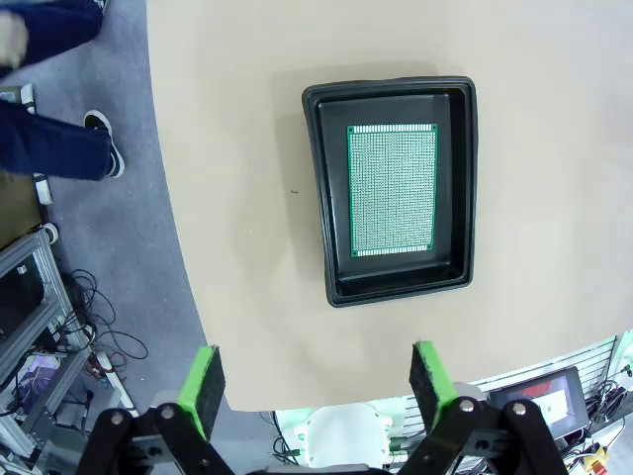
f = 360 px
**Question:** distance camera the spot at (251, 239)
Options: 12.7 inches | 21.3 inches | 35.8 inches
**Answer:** 12.7 inches

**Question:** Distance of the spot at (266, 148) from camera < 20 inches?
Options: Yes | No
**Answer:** Yes

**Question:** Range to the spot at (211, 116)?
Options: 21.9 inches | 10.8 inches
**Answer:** 10.8 inches

